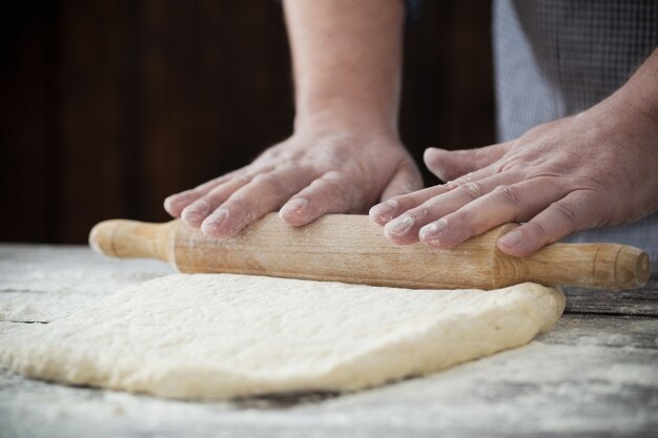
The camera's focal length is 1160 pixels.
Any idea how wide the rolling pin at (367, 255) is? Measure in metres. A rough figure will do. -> about 0.04 metres
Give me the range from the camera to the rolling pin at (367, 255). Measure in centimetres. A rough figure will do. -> about 78 centimetres
